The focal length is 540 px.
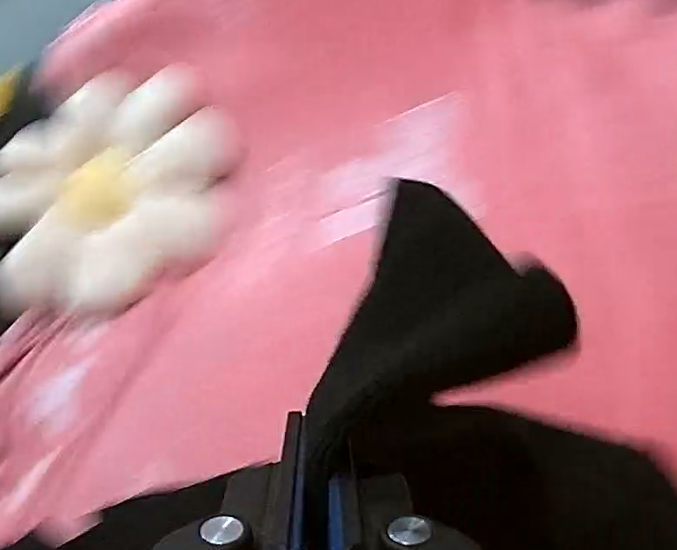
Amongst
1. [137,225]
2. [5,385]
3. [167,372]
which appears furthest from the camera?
[137,225]

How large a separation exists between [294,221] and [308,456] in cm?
72.2

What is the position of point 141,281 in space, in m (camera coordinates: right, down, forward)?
(-0.328, 0.011, 0.853)

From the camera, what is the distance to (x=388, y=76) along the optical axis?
2.768 ft

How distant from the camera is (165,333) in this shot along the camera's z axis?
2.369 ft

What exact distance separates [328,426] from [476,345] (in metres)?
0.036

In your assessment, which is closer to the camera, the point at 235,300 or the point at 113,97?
the point at 235,300

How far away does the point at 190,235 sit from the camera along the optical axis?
893mm

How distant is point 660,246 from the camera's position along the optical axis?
436 millimetres

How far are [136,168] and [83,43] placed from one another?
0.401 meters

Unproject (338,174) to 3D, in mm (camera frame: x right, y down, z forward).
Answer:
(0, -158, 833)

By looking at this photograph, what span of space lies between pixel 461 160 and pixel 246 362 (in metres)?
0.393

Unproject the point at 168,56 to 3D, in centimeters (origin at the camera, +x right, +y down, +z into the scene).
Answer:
(-35.6, -46.5, 103.0)

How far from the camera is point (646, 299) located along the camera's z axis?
1.341 feet

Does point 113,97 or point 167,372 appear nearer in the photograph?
point 167,372

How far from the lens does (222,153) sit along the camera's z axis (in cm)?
96.6

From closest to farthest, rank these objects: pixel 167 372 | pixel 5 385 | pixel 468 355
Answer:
pixel 468 355
pixel 167 372
pixel 5 385

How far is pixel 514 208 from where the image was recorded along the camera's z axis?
0.591 metres

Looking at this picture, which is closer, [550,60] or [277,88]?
[550,60]

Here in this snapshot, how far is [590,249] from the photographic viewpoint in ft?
1.587

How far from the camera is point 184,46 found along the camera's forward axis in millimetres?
1012

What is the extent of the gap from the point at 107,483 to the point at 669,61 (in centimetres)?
75.5

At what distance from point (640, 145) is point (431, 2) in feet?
1.536
